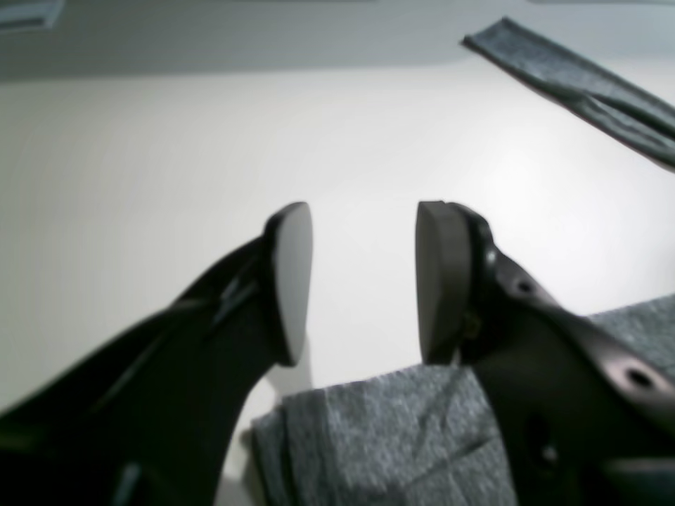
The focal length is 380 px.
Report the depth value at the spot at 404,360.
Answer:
247 mm
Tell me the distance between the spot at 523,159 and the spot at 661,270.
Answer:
154 mm
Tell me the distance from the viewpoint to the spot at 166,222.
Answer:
305 mm
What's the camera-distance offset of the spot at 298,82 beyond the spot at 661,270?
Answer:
124 mm
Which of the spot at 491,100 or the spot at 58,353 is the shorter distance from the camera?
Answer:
the spot at 58,353
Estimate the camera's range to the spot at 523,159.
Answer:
361 mm
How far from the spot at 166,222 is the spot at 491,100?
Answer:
355 mm
